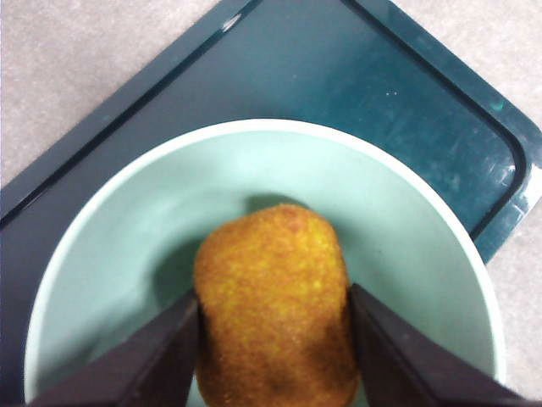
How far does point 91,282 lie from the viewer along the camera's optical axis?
11.4cm

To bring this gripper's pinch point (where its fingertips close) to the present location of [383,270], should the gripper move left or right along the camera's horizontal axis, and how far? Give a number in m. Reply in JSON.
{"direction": "right", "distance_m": 0.037}

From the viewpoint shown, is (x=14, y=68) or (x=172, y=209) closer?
(x=172, y=209)

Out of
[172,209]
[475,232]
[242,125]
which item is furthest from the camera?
[475,232]

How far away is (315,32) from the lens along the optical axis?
180 millimetres

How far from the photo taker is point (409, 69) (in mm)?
178

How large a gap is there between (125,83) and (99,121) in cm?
2.1

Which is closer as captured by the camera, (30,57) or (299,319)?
(299,319)

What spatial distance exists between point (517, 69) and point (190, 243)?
171 mm

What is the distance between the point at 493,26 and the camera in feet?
0.615

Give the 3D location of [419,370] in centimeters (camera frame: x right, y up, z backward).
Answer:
(2.8, -3.2, -7.5)

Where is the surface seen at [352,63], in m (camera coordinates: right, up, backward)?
(0.035, 0.065, -0.178)

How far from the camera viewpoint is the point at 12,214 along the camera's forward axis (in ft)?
0.519

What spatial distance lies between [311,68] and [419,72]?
5.0 cm

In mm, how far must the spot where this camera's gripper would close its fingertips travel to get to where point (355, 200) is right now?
41

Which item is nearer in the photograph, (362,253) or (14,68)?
(362,253)

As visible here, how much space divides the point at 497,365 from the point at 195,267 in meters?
0.086

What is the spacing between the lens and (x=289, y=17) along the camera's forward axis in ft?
0.595

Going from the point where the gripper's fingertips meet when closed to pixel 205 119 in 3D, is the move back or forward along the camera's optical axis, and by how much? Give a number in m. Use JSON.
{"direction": "forward", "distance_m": 0.046}

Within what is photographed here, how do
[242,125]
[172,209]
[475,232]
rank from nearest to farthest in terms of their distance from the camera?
[242,125], [172,209], [475,232]

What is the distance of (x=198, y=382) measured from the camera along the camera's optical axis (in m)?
0.111

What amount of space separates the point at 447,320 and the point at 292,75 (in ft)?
0.390

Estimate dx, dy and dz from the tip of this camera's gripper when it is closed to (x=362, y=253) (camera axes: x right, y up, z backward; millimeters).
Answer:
(31, 11, -20)

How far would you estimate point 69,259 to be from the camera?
0.102m

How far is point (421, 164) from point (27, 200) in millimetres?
167

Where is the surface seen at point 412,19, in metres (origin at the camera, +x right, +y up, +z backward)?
(0.063, 0.086, -0.181)

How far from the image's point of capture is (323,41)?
7.07 inches
